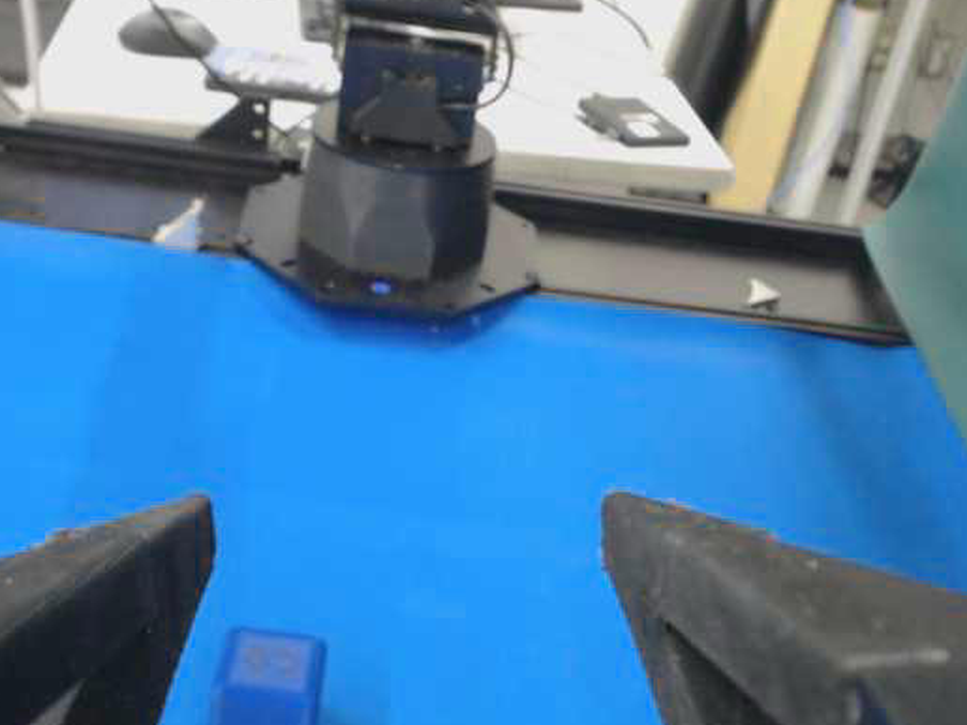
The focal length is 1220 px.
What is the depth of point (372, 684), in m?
0.522
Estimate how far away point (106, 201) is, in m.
0.864
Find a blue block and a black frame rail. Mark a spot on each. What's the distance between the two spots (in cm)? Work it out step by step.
Blue block: pixel (269, 697), depth ≈ 44.8 cm
Black frame rail: pixel (718, 290), depth ≈ 86.9 cm
Gap in the image plane ≈ 33.5 cm
Depth gap = 86.9 - 44.8 = 42.1 cm
Straight-line distance = √(gap in the image plane² + depth gap²) = √(33.5² + 42.1²) = 53.8 cm
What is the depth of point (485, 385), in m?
0.717
